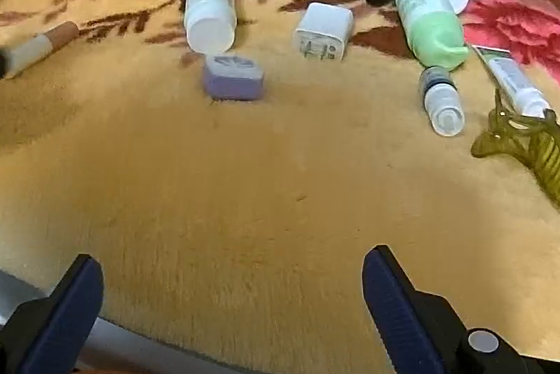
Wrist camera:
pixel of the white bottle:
(x=210, y=15)
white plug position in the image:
(x=324, y=32)
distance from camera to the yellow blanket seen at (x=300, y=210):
0.18 meters.
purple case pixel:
(x=233, y=78)
